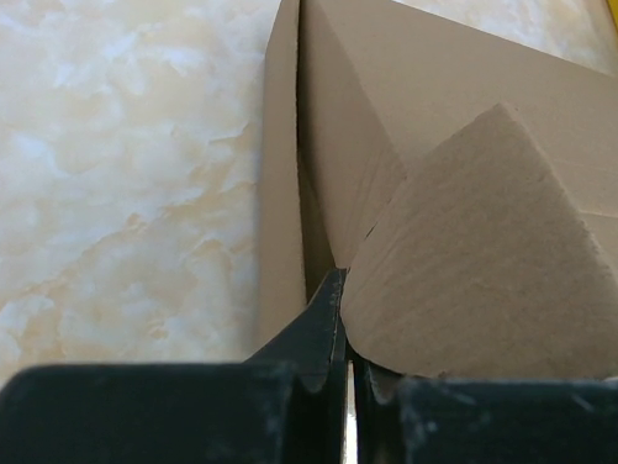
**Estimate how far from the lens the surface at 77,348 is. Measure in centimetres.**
20.6

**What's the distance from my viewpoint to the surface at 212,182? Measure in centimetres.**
24.9

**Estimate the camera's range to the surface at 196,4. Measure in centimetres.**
28.0

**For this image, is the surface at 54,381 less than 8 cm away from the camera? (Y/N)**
Y.

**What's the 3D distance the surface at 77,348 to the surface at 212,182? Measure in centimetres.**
9.7

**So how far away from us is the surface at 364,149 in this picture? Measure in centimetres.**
15.9

